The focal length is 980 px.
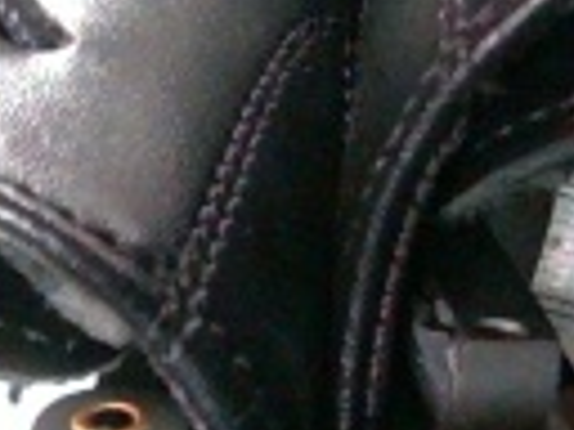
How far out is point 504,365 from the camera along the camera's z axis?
7.6 cm

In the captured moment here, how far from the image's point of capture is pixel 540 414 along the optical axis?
7.8cm

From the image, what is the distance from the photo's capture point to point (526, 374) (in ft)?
0.25

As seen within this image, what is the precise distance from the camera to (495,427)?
78mm
